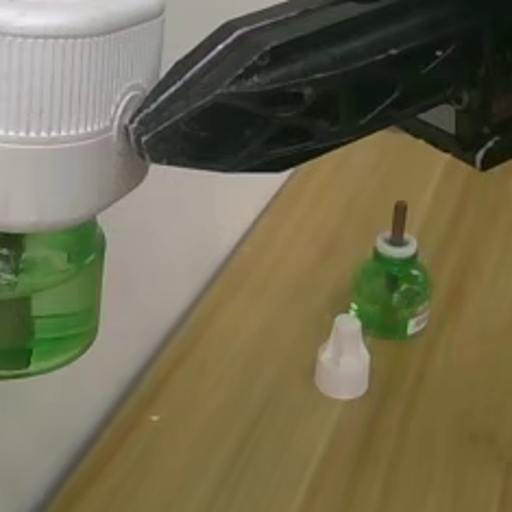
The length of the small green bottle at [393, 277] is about 2.4 inches.
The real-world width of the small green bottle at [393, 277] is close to 1.4 inches.
